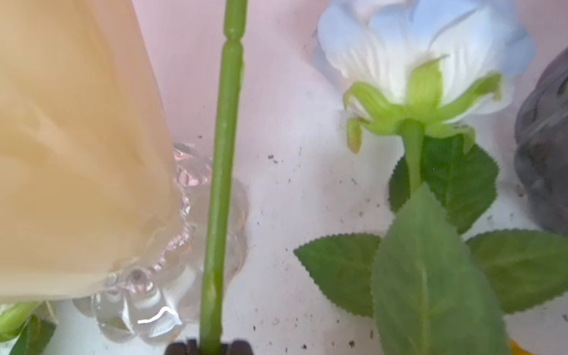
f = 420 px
Estimate the distance between the camera and the white-blue rose at [423, 40]. Report lengths in metres. A rough figure will do. Tell me briefly.
Depth: 0.17 m.
Estimate the distance between the camera and the spot at pixel [519, 296]. Report lengths in metres. A rough figure will do. Tell me briefly.
Depth: 0.16 m.
Estimate the distance between the camera and the spot at pixel [548, 309]. Report lengths in metres. A rough figure will do. Tell me briefly.
Depth: 0.19 m.
Estimate the distance between the camera and the spot at pixel [354, 69]. Report lengths in metres. A rough figure will do. Tell me briefly.
Depth: 0.19 m.
Estimate the distance between the camera and the spot at pixel [550, 282]. Report lengths in metres. A rough figure will do. Tell me briefly.
Depth: 0.16 m.
Estimate the distance between the camera and the spot at pixel [420, 137]. Report lengths in metres. A rough figure will do. Tell me briefly.
Depth: 0.19 m.
What's the distance between the spot at pixel [490, 83] and the white-blue rose at [423, 40]? Report lengths in metres. A rough figure will do. Tell me briefly.
Just about 0.04 m.
